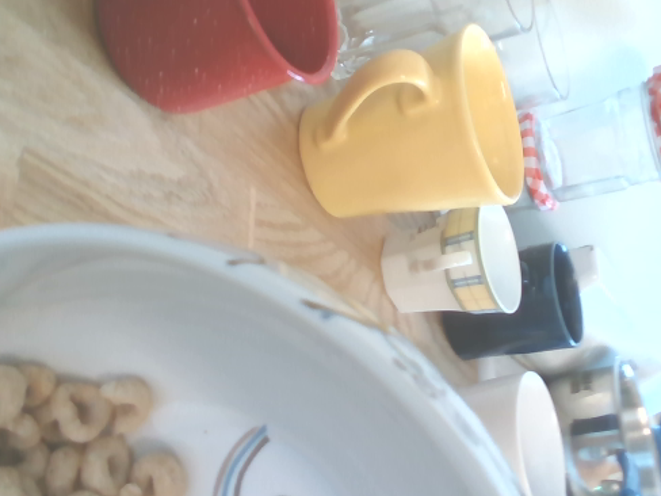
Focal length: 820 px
measured depth of point 512,412: 49 cm
point 658,52 distance to camera: 64 cm
farther from camera (point 130,33 vs point 359,298): Point 359,298
point 344,152 vs point 155,115 closest: Point 155,115
direct distance point 359,298–point 256,220: 12 cm
depth reading for point 256,220: 44 cm
